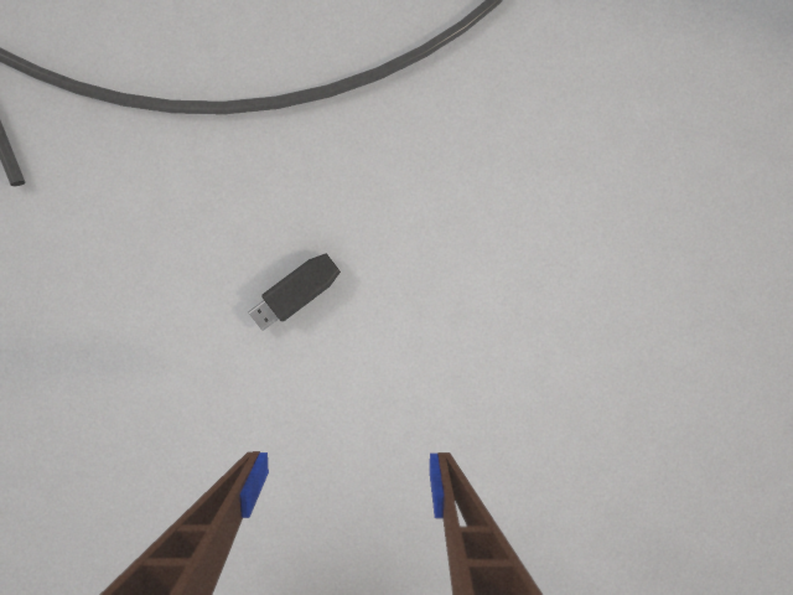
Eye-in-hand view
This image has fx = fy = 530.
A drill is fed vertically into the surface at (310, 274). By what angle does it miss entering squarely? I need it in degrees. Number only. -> 1
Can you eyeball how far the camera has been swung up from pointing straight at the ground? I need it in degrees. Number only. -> 7
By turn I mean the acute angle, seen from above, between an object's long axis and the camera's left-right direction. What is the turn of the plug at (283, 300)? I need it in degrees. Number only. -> 37
